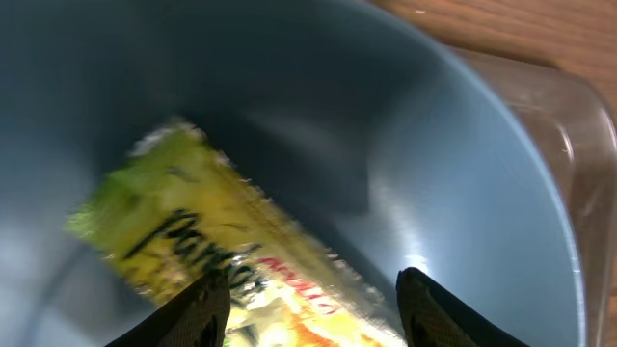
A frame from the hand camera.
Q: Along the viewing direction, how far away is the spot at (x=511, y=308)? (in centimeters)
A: 10.2 centimetres.
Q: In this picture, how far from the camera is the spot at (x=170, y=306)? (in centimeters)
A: Looks like 6.8 centimetres.
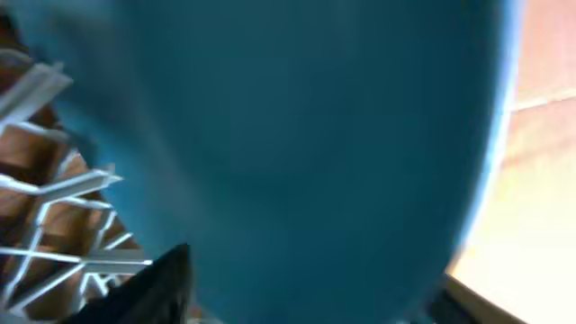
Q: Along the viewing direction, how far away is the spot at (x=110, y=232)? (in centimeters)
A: 21.2 centimetres.
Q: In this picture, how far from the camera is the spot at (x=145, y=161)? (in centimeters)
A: Looks like 15.7 centimetres.
